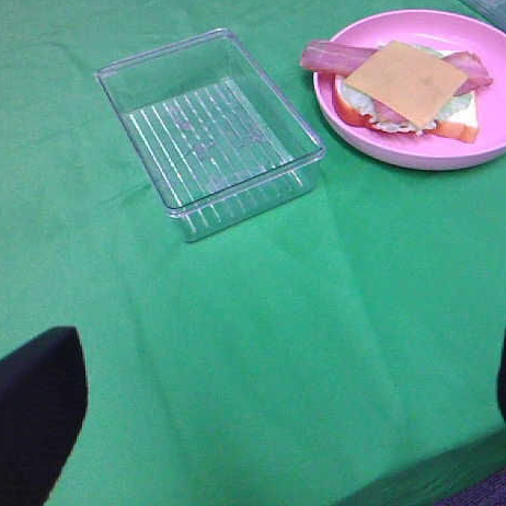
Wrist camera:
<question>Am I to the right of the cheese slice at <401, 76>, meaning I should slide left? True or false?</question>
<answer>False</answer>
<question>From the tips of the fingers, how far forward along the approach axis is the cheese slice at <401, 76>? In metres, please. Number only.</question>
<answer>0.403</answer>
